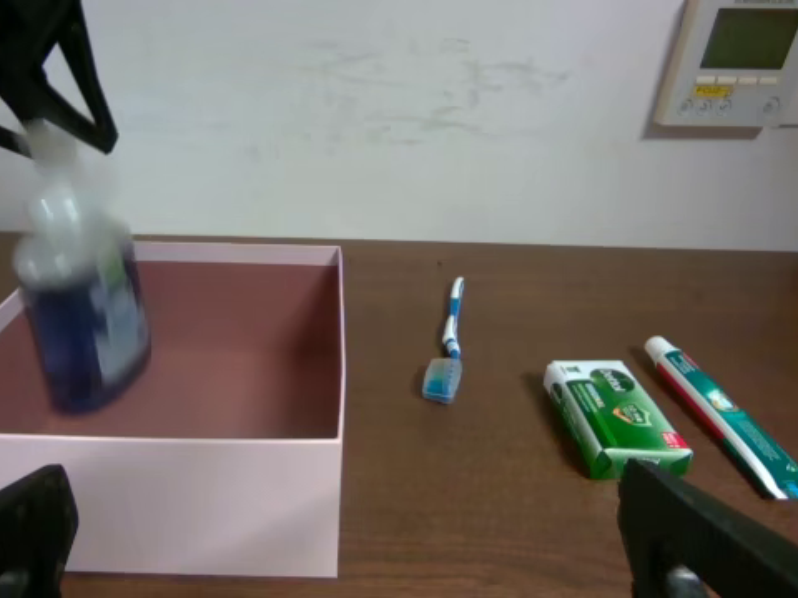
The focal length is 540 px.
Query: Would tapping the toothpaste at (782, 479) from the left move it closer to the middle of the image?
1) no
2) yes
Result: 1) no
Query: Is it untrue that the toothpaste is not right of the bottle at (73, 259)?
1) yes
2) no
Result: 1) yes
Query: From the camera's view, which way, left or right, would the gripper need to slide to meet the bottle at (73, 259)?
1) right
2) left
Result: 2) left
